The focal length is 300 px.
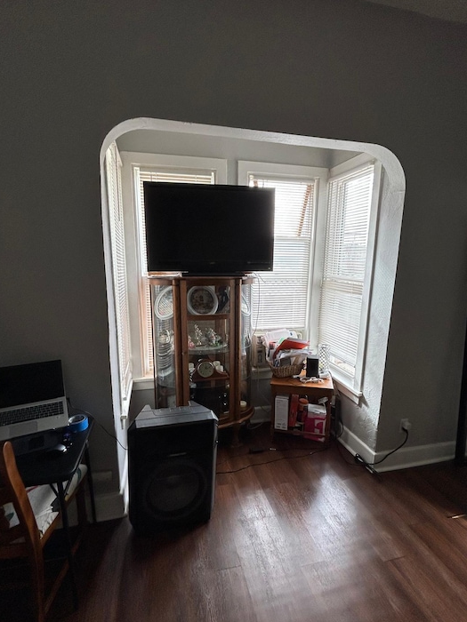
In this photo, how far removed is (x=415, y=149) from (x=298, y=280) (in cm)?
132

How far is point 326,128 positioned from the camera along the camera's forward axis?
5.47 feet

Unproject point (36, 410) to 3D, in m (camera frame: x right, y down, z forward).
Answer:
(-0.92, 0.47, 1.37)

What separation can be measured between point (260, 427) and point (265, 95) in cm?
242

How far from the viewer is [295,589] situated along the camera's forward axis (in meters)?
1.33

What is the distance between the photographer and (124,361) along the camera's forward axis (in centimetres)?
216

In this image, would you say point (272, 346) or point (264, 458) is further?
point (272, 346)

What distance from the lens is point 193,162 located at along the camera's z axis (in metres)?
2.42

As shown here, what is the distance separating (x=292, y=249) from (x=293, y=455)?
1758 mm

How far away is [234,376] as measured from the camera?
233cm

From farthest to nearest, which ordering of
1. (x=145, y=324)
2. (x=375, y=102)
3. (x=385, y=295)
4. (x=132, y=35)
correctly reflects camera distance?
(x=145, y=324) → (x=385, y=295) → (x=375, y=102) → (x=132, y=35)

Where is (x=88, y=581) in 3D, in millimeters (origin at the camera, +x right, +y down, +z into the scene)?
(-673, 1257, 1336)

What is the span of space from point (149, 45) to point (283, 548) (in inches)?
98.3

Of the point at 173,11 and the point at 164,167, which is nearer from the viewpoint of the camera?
the point at 173,11

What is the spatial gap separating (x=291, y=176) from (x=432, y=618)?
9.42 feet

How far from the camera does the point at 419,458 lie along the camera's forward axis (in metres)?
2.22

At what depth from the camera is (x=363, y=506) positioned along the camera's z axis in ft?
6.02

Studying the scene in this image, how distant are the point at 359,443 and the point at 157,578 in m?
1.61

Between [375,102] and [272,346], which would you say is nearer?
[375,102]

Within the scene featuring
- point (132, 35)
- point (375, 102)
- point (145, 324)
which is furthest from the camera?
point (145, 324)

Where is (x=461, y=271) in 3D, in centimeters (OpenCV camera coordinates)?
(150, -25, 207)

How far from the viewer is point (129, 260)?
7.85 ft

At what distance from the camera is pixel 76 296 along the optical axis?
4.77 ft
